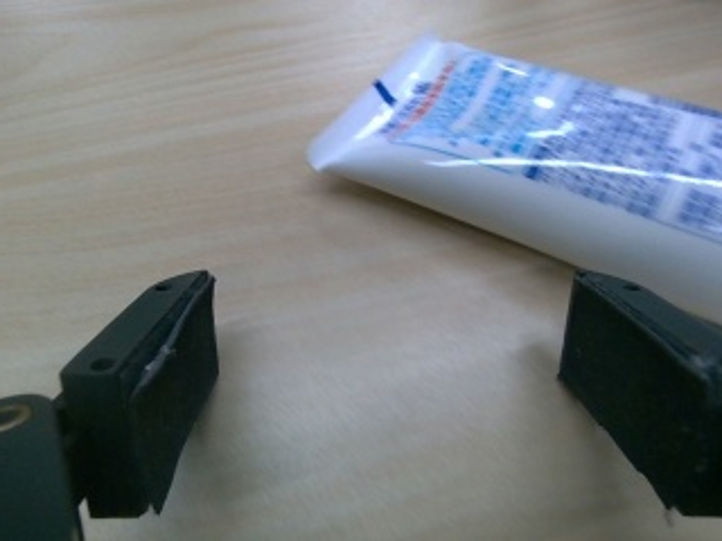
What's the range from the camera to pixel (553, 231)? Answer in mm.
The estimated depth of pixel (553, 231) from the camera is 110 millimeters.
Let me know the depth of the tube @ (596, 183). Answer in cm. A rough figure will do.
Relative to the camera, the tube @ (596, 183) sits at a depth of 10 centimeters.
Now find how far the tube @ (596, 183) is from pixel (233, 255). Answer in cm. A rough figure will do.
The estimated distance from the tube @ (596, 183) to pixel (233, 255) is 8 centimeters.
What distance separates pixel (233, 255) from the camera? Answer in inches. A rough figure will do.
From the viewpoint of this photo, pixel (233, 255) is 5 inches away.
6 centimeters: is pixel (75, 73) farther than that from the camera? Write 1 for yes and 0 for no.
1
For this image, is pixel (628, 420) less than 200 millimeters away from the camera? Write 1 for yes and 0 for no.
1
